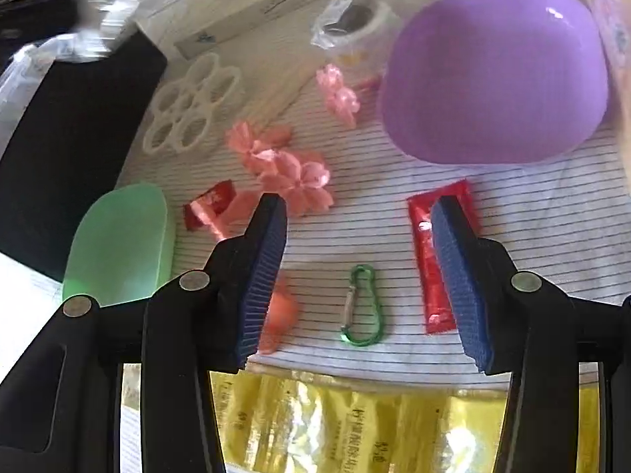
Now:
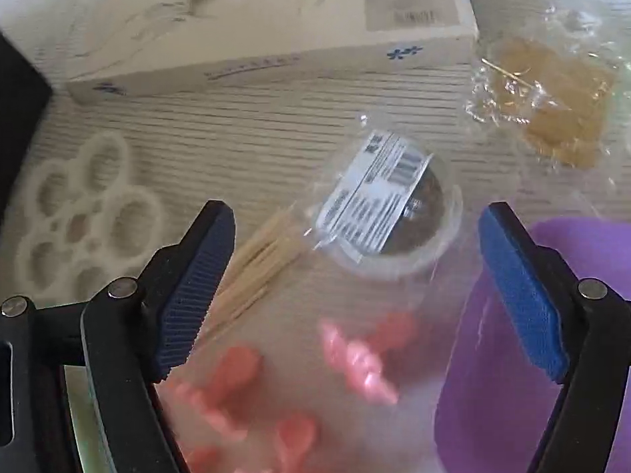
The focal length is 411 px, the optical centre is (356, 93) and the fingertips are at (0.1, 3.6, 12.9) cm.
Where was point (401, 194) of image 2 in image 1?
[349, 0]
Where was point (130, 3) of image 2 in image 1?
out of view
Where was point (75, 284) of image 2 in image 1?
[184, 132]
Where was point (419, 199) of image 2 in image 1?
out of view
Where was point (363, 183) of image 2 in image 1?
[333, 6]
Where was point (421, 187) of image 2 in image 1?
out of view
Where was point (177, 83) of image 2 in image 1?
[246, 22]
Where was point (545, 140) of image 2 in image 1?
out of view
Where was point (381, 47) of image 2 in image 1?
out of view
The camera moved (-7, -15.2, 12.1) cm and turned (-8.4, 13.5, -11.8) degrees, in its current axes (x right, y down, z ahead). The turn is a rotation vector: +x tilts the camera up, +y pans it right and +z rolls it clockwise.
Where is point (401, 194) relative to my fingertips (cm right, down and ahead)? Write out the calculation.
Same point in image 1: (349, 0)
Lens distortion: small
Without the rotation = (349, 0) rotated by (8.4, -13.5, 11.8) degrees = (275, -79)
Parallax in y = -79 - 194 = -273 px
Pixels from centre = -79 - 93 = -172 px
Depth = (focal length * move down - pixels from centre * move ahead) / parallax = (411 * (-15.2) - (-172) * 12.1) / (-273) = (-6247.2 - (-2081.2)) / (-273) = -4166 / (-273) = 15.3 cm
Right of the camera = (x - centre x) * depth / focal length = (401 - 356) * 15.3 / 411 = 1.7 cm
Down from the camera = (y - centre y) * depth / focal length = (194 - 93) * 15.3 / 411 = 3.8 cm
From the fingertips = (right, down, depth) - fingertips = (1.7, 3.8, 15.3) - (0.1, 3.6, 12.9) = (1.6, 0.2, 2.4) cm
If I closed now, would that point be between the fingertips? no
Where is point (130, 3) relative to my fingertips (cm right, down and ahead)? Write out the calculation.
Same point in image 1: out of view, so can't triangulate
Depth: about 25.4 cm
Right of the camera: about -16.0 cm
Down from the camera: about -6.4 cm
From the fingertips = (right, down, depth) - fingertips = (-16.0, -6.4, 25.4) - (0.1, 3.6, 12.9) = (-16.1, -10.0, 12.5) cm
If I closed now, would that point be between the fingertips? no
